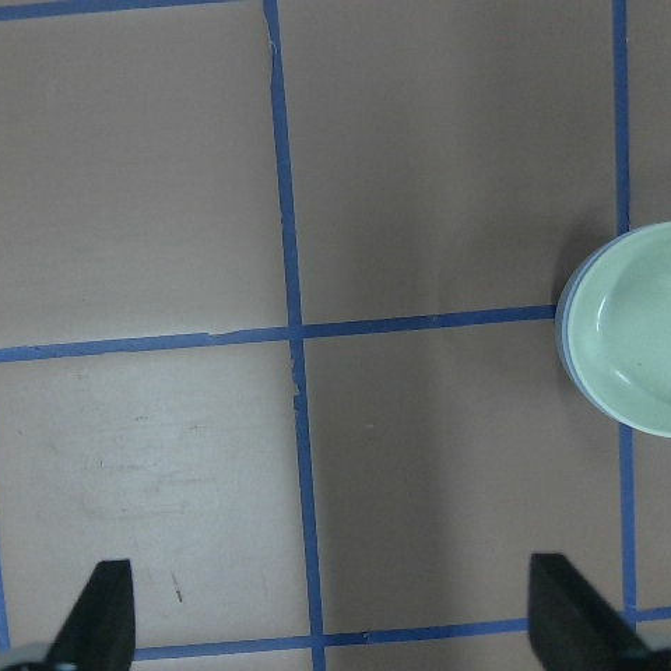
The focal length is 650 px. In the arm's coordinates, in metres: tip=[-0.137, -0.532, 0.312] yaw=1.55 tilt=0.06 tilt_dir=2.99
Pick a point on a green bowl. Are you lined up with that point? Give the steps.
Green bowl: at (646, 329)
Going straight down, the gripper lands at: (293, 393)
Offset right in the image: about 0.255 m
Offset up in the image: about 0.042 m
Image right, in the arm's axes = (cos(yaw), sin(yaw)) = (cos(1.55), sin(1.55)) = (0.021, 1.000)
Image up, in the arm's axes = (-sin(yaw), cos(yaw)) = (-1.000, 0.021)
Move = offset right * image right + offset up * image up = 0.255 * (0.021, 1.000) + 0.042 * (-1.000, 0.021) = (-0.037, 0.256) m
Goal = tip + move = (-0.137, -0.532) + (-0.037, 0.256) = (-0.174, -0.276) m
Length of the move = sqrt((-0.037)^2 + 0.256^2) = 0.259 m
Lined up (within 0.02 m)? 0.259 >= 0.02, so no
